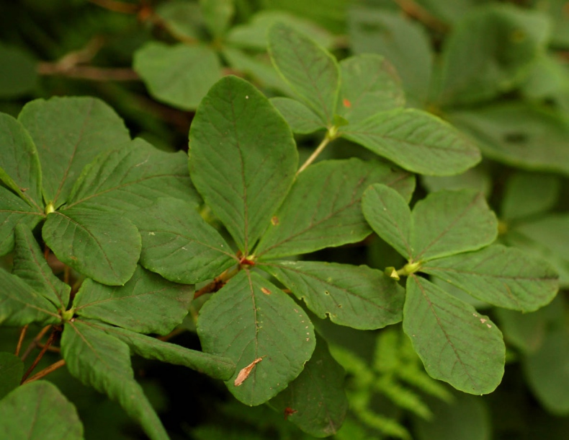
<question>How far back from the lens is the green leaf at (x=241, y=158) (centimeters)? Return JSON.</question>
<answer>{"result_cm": 25.2}</answer>
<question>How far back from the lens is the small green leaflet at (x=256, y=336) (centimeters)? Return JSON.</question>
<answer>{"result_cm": 23.2}</answer>
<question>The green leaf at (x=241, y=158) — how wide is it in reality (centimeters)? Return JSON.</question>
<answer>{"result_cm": 3.4}</answer>
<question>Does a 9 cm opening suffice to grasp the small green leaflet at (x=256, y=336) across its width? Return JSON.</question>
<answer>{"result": true}</answer>
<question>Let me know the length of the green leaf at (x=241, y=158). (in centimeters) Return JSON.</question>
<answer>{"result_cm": 5.6}</answer>
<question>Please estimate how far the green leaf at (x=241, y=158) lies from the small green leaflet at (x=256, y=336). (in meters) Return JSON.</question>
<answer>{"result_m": 0.058}</answer>
